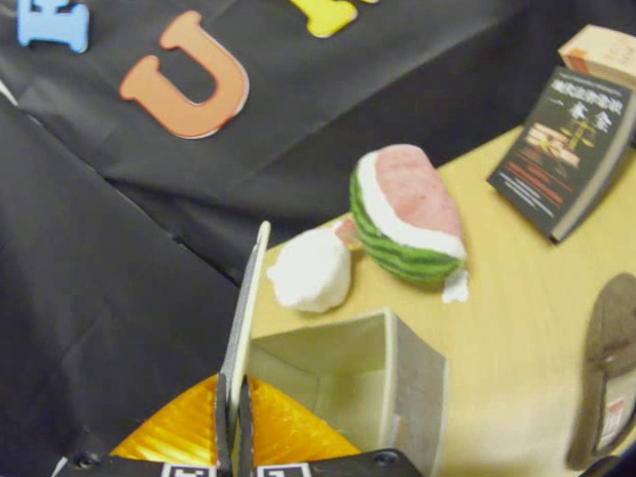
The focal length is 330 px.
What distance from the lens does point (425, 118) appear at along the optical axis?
661 mm

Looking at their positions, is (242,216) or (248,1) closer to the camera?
(248,1)

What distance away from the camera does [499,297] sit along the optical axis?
15.52 inches

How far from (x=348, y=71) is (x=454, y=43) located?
253 millimetres

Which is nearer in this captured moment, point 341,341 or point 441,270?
point 341,341

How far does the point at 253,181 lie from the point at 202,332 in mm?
570

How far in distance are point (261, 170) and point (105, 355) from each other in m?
0.755

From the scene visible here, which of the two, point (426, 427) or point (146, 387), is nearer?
point (426, 427)

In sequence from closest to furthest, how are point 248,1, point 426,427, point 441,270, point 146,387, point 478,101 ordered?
point 426,427 < point 441,270 < point 248,1 < point 478,101 < point 146,387

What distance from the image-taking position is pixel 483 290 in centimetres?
42.2

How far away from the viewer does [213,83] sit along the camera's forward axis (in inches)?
26.31

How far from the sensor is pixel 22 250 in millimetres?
645

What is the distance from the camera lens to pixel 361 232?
1.738 ft

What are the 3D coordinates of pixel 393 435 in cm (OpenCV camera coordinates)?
(7.1, 17.8, 21.4)

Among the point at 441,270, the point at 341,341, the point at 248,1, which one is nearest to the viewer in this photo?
the point at 341,341

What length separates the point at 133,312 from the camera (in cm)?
84.1

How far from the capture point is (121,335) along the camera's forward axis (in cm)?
80.3

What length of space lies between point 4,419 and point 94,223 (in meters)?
0.817

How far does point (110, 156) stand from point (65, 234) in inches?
12.00

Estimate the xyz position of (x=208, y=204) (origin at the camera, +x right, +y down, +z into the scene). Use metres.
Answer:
(-0.315, -0.114, 0.916)

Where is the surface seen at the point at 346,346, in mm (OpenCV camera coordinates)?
(39, 145, 372)

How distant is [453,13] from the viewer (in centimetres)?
47.5

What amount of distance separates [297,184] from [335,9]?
50.0 centimetres
